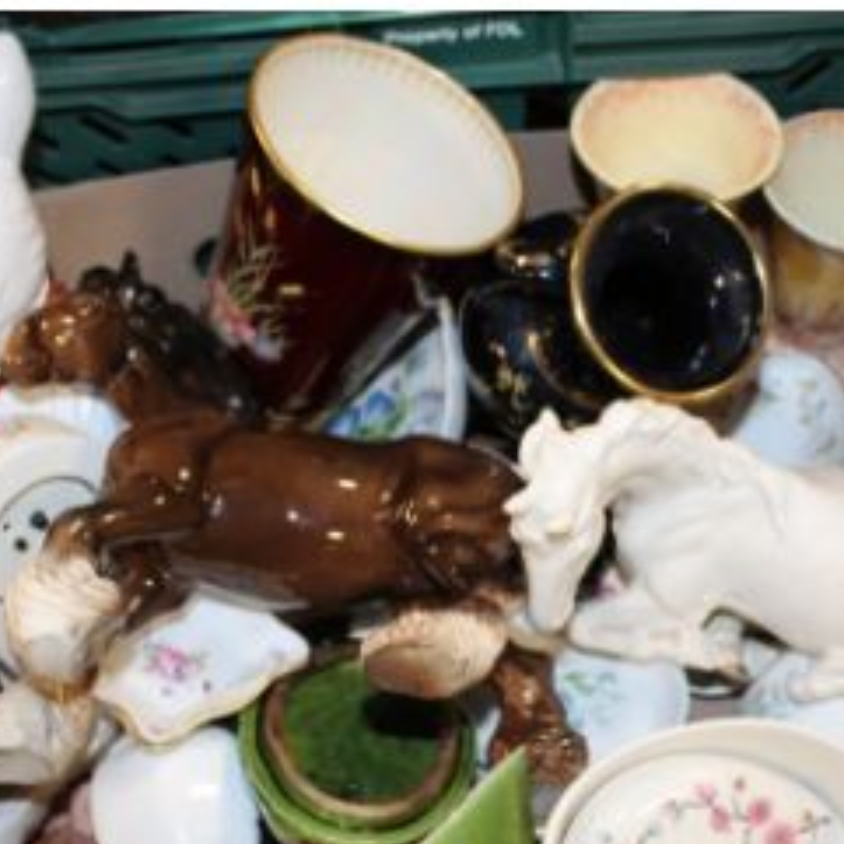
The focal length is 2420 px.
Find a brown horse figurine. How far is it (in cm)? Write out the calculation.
Location: (302, 555)
Edges: (64, 520), (520, 597)
Size in pixels = √((520 - 64)² + (597 - 520)²) = 462 px
Actual size ≈ 14.9 cm
Distance = focal length × actual size / size in pixels = 2420 × 14.9 / 462 = 78.0 cm
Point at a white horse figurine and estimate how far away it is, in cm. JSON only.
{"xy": [796, 562], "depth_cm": 84.3}
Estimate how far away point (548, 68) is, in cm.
98.9
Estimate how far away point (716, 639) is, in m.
0.879
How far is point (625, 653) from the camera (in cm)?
87.8
